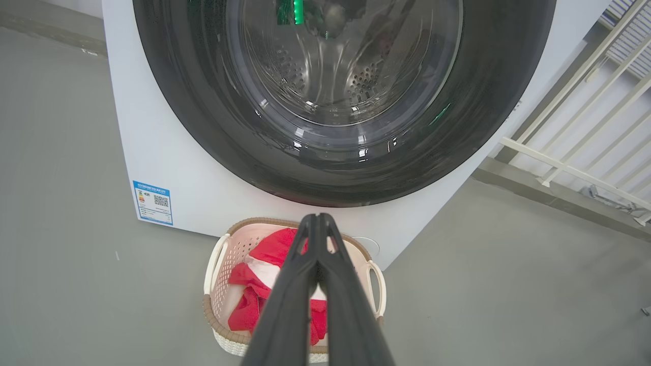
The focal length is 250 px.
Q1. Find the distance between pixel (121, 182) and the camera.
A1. approximately 54.6 centimeters

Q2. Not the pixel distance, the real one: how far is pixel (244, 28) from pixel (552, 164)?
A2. approximately 166.1 centimeters

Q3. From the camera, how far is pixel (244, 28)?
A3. approximately 32.3 centimeters

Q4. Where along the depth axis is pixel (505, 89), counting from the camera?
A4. approximately 32.2 centimeters

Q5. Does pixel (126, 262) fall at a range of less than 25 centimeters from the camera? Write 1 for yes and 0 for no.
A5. 0

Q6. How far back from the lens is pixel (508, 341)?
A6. approximately 69.7 centimeters

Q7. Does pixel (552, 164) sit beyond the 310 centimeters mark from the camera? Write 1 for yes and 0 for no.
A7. 0

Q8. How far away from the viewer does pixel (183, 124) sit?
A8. approximately 35.4 centimeters

